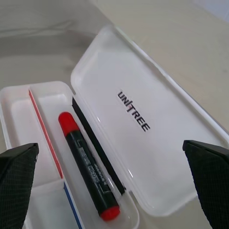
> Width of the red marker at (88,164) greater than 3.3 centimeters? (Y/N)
N
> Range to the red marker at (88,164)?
19.9 centimeters
